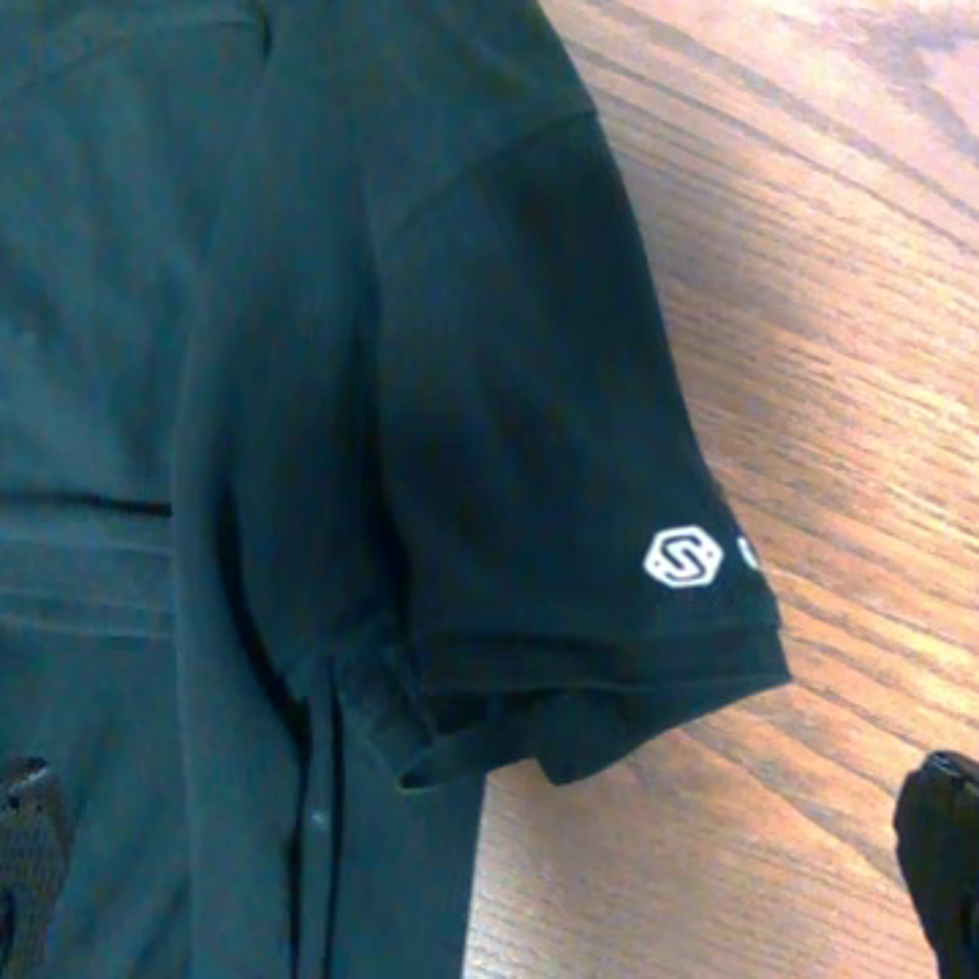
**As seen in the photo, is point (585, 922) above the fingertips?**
No.

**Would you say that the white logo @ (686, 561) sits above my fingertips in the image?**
Yes.

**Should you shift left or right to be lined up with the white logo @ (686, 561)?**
My answer: right.

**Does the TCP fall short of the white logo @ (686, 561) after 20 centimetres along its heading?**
No.

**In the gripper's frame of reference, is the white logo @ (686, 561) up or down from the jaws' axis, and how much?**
Move 4.5 centimetres down.

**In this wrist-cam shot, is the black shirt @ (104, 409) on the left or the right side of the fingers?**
Left, I think.

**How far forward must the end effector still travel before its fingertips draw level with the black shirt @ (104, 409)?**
Something like 14.2 centimetres.

